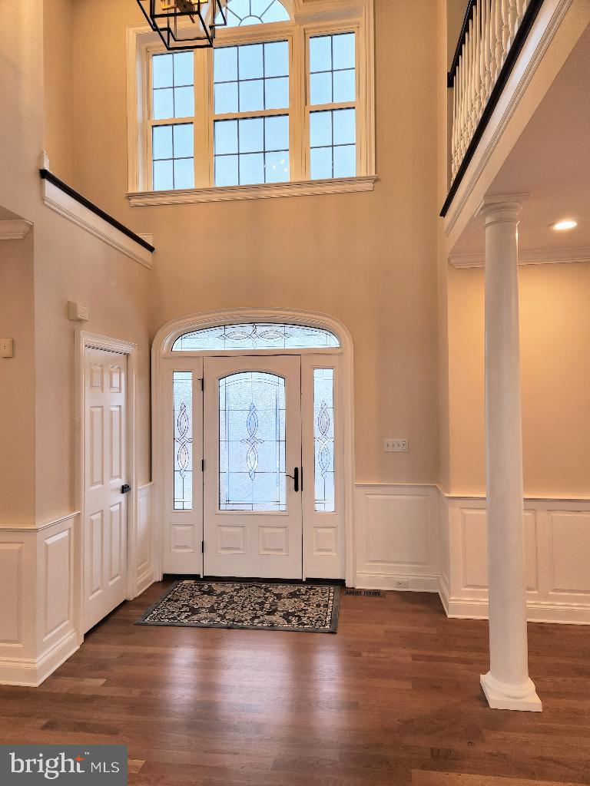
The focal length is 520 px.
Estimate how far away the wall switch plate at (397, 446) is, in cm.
455.3
